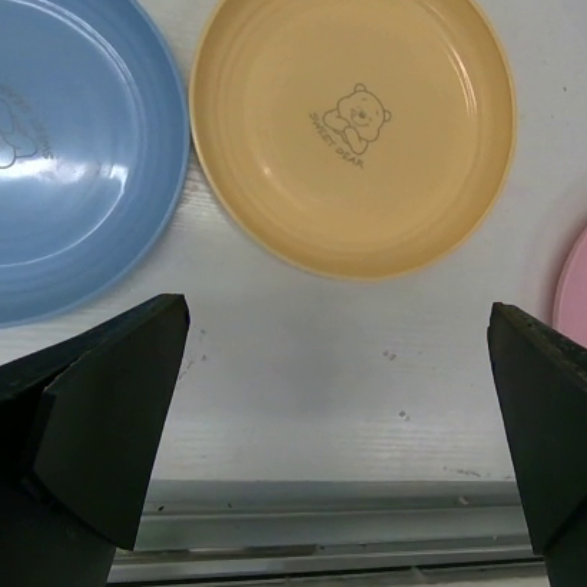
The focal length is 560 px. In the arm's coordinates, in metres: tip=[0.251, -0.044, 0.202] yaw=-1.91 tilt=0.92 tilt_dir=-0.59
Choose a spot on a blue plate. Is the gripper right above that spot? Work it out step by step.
Blue plate: pixel (43, 120)
Spot straight below the gripper: (247, 277)
Gap right in the image ≈ -0.108 m
Gap up in the image ≈ 0.084 m
Image right, in the arm's axes = (cos(yaw), sin(yaw)) = (cos(-1.91), sin(-1.91)) = (-0.333, -0.943)
Image up, in the arm's axes = (-sin(yaw), cos(yaw)) = (0.943, -0.333)
Move = gap right · image right + gap up · image up = -0.108 · (-0.333, -0.943) + 0.084 · (0.943, -0.333) = (0.115, 0.074) m
Target = tip + move = (0.251, -0.044) + (0.115, 0.074) = (0.366, 0.030) m
Distance to move = √(0.115² + 0.074²) = 0.137 m
Lined up (within 0.02 m)? 0.137 ≥ 0.02, so no
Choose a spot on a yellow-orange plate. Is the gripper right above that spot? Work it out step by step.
Yellow-orange plate: pixel (354, 99)
Spot straight below the gripper: (247, 277)
Gap right in the image ≈ 0.063 m
Gap up in the image ≈ 0.109 m
Image right, in the arm's axes = (cos(yaw), sin(yaw)) = (cos(-1.91), sin(-1.91)) = (-0.333, -0.943)
Image up, in the arm's axes = (-sin(yaw), cos(yaw)) = (0.943, -0.333)
Move = gap right · image right + gap up · image up = 0.063 · (-0.333, -0.943) + 0.109 · (0.943, -0.333) = (0.082, -0.096) m
Target = tip + move = (0.251, -0.044) + (0.082, -0.096) = (0.333, -0.140) m
Distance to move = √(0.082² + (-0.096)²) = 0.126 m
Lined up (within 0.02 m)? 0.126 ≥ 0.02, so no
